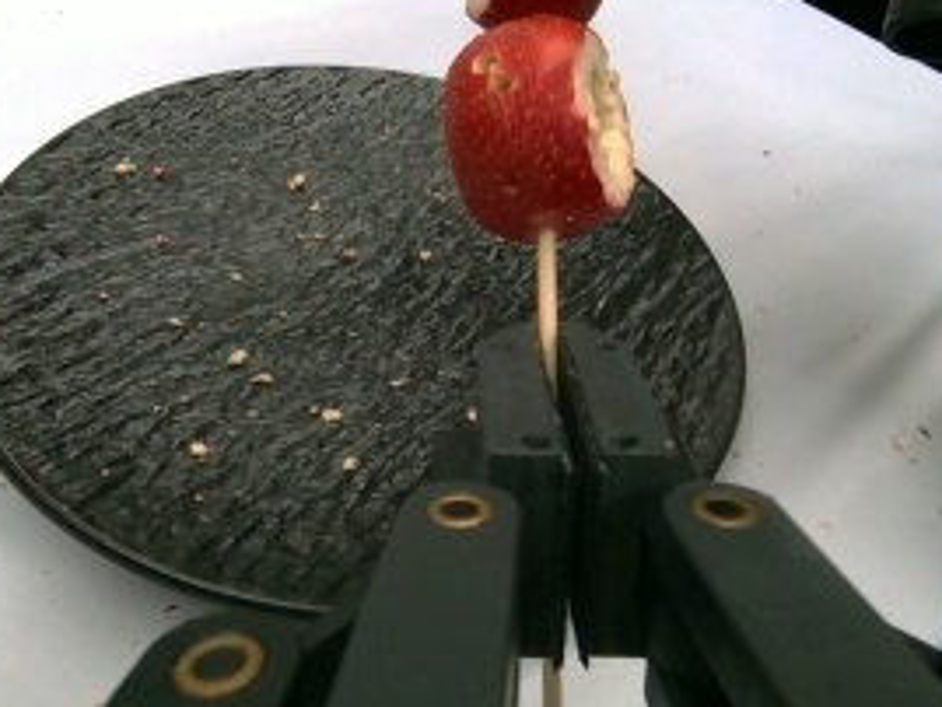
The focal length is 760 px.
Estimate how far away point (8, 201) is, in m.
0.201
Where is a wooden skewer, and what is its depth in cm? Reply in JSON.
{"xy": [548, 358], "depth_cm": 9.9}
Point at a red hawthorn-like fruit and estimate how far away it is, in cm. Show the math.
Pixel: (534, 99)
Endpoints: (519, 22), (553, 229)
Apparent size = √((553 - 519)² + (229 - 22)²) = 210 px
True size ≈ 2.5 cm
Depth = focal length × true size / apparent size = 760 × 2.5 / 210 = 9.0 cm
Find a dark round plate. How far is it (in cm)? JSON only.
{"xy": [281, 243], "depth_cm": 22.8}
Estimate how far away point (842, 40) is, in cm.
45.1
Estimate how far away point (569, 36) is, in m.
0.090
